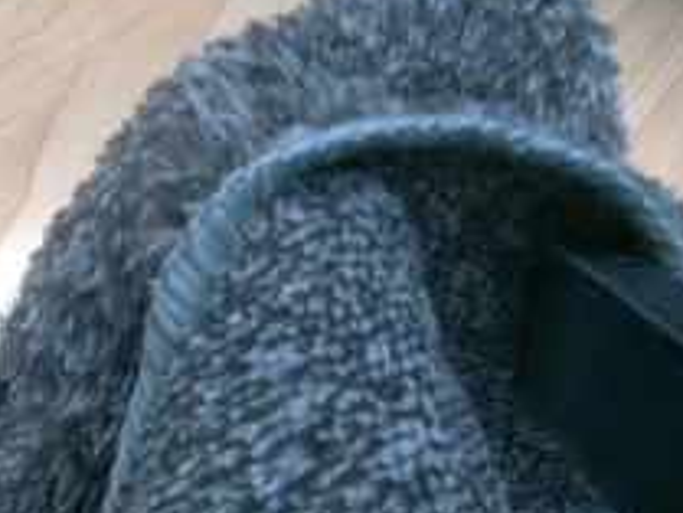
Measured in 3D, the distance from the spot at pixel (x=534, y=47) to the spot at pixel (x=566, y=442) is 54 mm.
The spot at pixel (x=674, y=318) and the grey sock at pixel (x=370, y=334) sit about 32 mm from each other.
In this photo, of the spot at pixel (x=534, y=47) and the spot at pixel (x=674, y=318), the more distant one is the spot at pixel (x=534, y=47).
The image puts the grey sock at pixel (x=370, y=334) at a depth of 77 mm.
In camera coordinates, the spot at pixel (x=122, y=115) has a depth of 179 mm.
